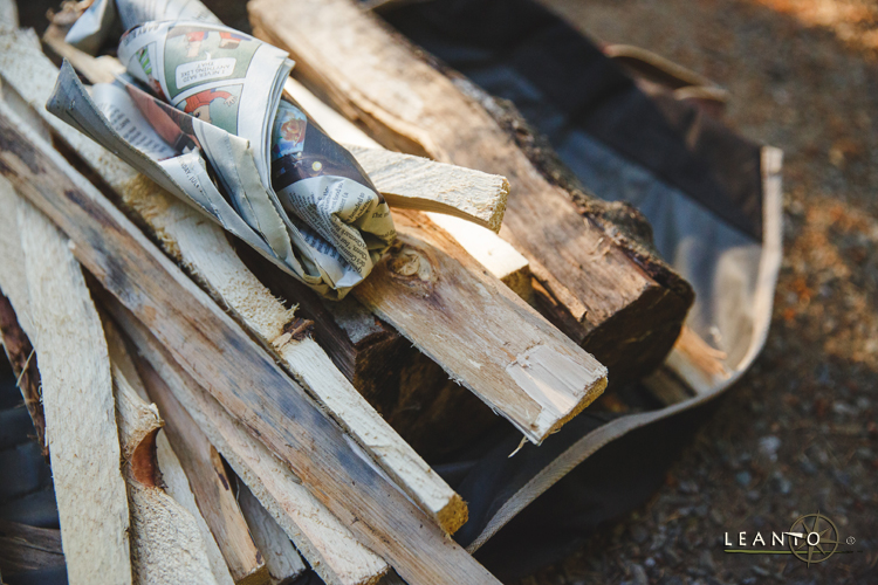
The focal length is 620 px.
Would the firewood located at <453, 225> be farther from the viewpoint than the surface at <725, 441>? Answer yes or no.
No
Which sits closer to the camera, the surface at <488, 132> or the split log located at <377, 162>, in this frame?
split log located at <377, 162>
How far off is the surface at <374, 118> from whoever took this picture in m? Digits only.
0.514
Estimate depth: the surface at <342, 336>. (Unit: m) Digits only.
0.371
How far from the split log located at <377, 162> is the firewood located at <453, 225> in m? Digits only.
0.065
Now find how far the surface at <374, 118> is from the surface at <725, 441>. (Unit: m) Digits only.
0.411
